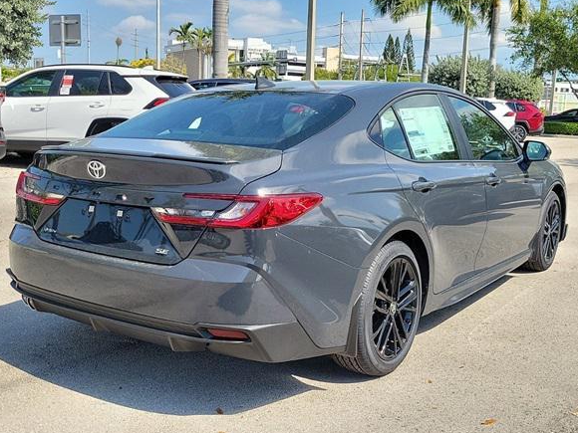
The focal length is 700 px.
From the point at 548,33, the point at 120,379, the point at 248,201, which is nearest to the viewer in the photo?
the point at 248,201

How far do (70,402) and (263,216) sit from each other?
1.38 metres

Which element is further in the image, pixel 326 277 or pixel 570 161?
pixel 570 161

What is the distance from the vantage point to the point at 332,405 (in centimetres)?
346

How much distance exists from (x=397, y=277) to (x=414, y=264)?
0.56 ft

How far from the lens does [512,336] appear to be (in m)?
4.53

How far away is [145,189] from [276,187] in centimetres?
60

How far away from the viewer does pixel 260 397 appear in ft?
11.6

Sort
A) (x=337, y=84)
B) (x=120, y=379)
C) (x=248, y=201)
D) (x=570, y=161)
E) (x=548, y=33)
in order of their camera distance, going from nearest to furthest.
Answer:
(x=248, y=201)
(x=120, y=379)
(x=337, y=84)
(x=570, y=161)
(x=548, y=33)

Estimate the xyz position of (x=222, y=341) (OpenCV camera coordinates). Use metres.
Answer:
(-0.29, 0.55, 3.06)

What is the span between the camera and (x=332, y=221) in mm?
3289

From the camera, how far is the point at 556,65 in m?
33.9

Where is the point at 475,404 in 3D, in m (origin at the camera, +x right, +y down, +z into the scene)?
(0.94, 0.95, 3.52)

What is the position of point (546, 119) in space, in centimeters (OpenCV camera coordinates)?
(1424, -534, 3864)

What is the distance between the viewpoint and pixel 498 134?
17.4 feet

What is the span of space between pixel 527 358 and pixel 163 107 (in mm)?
2760

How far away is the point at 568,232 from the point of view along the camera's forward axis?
827 centimetres

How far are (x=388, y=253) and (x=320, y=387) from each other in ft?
2.62

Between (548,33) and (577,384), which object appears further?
(548,33)

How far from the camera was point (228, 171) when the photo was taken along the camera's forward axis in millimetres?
3082

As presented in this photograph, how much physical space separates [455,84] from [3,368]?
49.3 metres

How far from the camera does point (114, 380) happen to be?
3.67 m

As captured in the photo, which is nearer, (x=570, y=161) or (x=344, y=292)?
(x=344, y=292)
